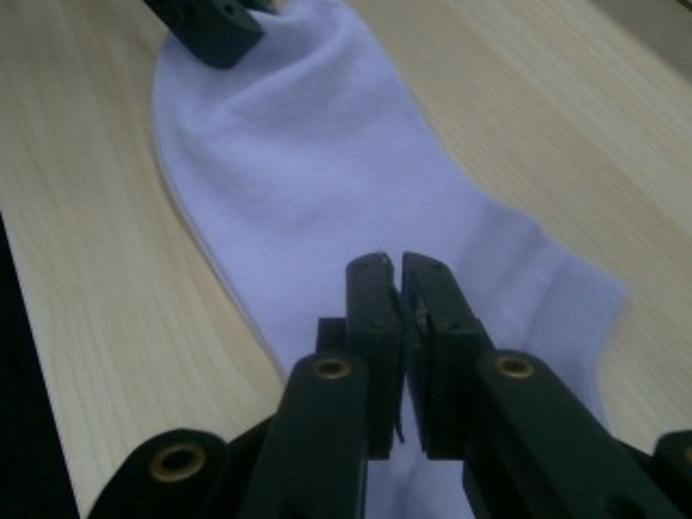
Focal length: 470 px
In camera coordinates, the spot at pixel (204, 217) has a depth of 16 centimetres.
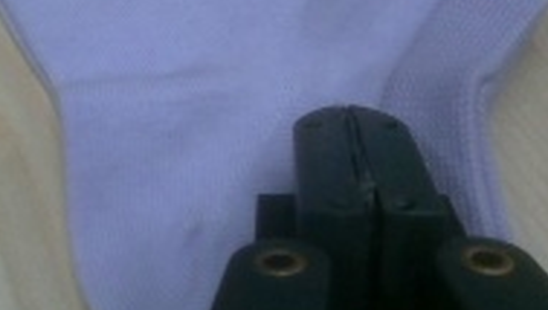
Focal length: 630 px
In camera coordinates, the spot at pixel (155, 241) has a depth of 10 centimetres.
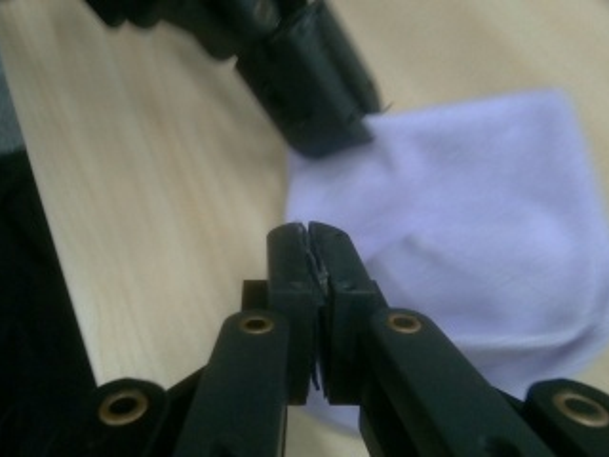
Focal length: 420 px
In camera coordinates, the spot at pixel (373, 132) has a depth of 13 centimetres.
